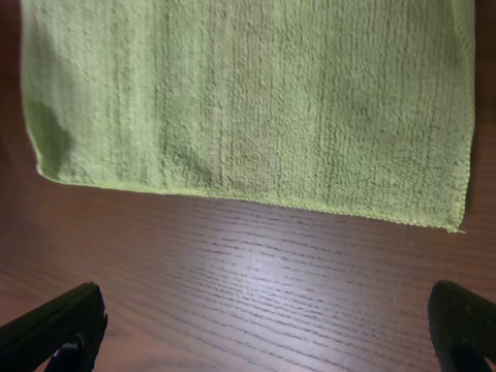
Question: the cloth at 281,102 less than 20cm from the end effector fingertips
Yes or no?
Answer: yes

